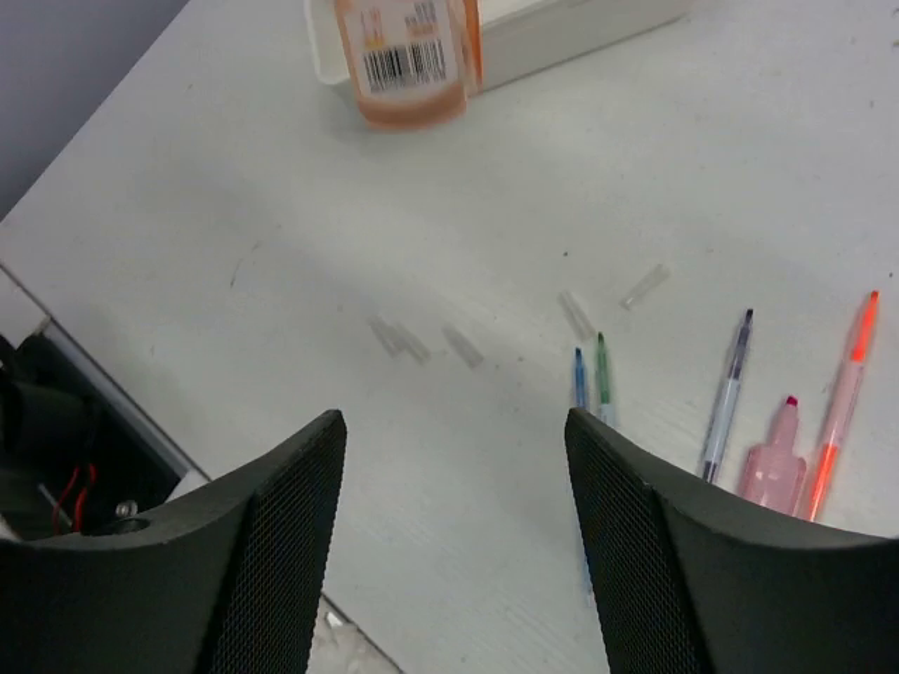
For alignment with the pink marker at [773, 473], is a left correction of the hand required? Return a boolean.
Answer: false
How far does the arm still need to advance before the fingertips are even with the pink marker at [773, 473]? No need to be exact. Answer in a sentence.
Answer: The along-axis distance from the fingertips to the pink marker at [773, 473] works out to 5 cm.
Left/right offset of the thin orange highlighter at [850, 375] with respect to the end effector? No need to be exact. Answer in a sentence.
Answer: Relative to the jaws, the side-to-side position of the thin orange highlighter at [850, 375] is 21 cm to the right.
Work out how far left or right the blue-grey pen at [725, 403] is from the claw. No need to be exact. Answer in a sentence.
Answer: The left/right displacement of the blue-grey pen at [725, 403] relative to the tool tip is 15 cm to the right.
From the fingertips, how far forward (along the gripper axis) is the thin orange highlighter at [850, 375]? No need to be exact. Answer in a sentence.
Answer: The forward offset of the thin orange highlighter at [850, 375] from the gripper's fingertips along the gripper's pointing direction is 9 cm.
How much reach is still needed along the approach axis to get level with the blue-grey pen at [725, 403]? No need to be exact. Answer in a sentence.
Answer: The gripper's remaining advance to be level with the blue-grey pen at [725, 403] is 9 cm.
